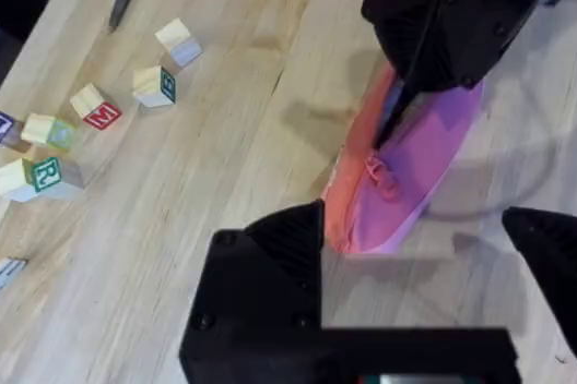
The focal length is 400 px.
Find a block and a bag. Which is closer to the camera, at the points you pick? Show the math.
Block: at (98, 111), depth ≈ 40.6 cm
Bag: at (385, 181), depth ≈ 28.6 cm
Depths: 28.6 < 40.6
Closer: bag
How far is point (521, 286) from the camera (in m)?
0.332
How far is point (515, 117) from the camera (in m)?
0.372
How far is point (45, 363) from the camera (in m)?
0.366
